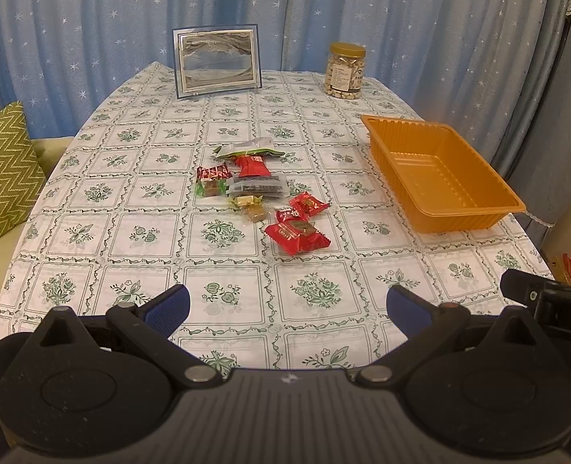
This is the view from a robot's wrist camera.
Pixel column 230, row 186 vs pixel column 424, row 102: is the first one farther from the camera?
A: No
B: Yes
A
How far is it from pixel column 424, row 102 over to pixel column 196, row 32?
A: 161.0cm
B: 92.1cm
B
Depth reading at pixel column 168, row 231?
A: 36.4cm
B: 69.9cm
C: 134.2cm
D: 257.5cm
A
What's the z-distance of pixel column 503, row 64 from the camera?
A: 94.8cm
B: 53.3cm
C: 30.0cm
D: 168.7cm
A
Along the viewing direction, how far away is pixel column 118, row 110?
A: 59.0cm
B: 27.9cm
A
